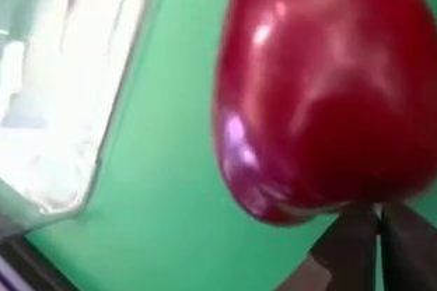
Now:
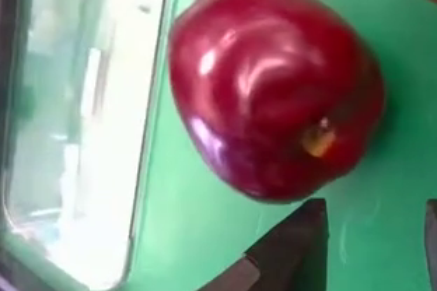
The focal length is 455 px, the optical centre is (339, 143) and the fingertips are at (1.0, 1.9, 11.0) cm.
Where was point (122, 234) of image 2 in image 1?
[88, 156]
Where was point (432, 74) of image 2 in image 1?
out of view
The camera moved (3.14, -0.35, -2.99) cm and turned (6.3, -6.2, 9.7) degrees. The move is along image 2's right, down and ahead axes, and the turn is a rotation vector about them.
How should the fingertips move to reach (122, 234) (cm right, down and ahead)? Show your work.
Same point in image 1: (88, 156)
Lens distortion: small
Without the rotation = (88, 156) rotated by (-6.3, 6.2, -9.7) degrees = (155, 241)
Parallax in x = 155 − 122 = 33 px
Pixels from centre = 155 − 339 = -184 px
Depth = (focal length × move right − pixels from centre × move ahead) / parallax = (455 × 3.14 − (-184) × (-2.99)) / 33 = (1428.7 − 550.16) / 33 = 878.54 / 33 = 26.6 cm
Right of the camera = (x − centre x) × depth / focal length = (122 − 339) × 26.6 / 455 = -12.7 cm
Down from the camera = (y − centre y) × depth / focal length = (234 − 143) × 26.6 / 455 = 5.3 cm
Offset = (right, down, depth) − fingertips = (-12.7, 5.3, 26.6) − (1.0, 1.9, 11.0) = (-13.7, 3.4, 15.6) cm
Would closing now pinch that exact spot? no
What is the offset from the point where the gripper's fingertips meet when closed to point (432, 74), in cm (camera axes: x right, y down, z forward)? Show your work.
Same point in image 1: out of view, so can't triangulate
Estimated depth ≈ 17.1 cm
Right of the camera = (x − centre x) × depth / focal length = (432 − 339) × 17.1 / 455 = 3.5 cm
Down from the camera = (y − centre y) × depth / focal length = (74 − 143) × 17.1 / 455 = -2.6 cm
Offset = (right, down, depth) − fingertips = (3.5, -2.6, 17.1) − (1.0, 1.9, 11.0) = (2.5, -4.5, 6.1) cm
Would closing now pinch that exact spot? no
